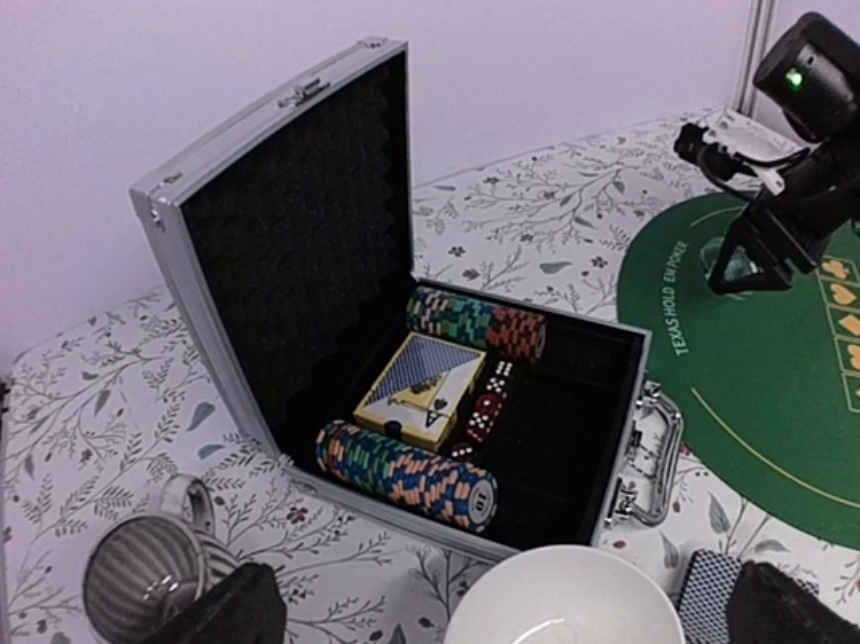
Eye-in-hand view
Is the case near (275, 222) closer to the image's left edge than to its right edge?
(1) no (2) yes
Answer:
2
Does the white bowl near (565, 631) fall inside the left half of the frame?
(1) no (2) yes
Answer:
1
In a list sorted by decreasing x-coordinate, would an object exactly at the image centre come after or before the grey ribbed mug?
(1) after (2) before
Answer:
2
